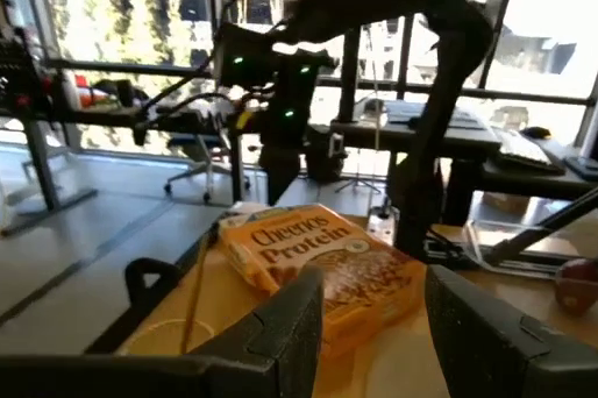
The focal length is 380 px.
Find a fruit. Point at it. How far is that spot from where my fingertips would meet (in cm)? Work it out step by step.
Where the fingertips would meet: pixel (373, 279), depth ≈ 11.0 cm
Fruit: pixel (579, 281), depth ≈ 57.7 cm
Ahead = object depth − fingertip depth = 57.7 − 11.0 = 46.7 cm
Right of the fingertips ≈ 36.3 cm
Down from the fingertips ≈ 8.6 cm
Total distance = √(ahead² + right² + down²) = √(46.7² + 36.3² + 8.6²) = 59.8 cm
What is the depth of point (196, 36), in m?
3.164
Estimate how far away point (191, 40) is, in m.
3.176
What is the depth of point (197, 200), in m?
2.998
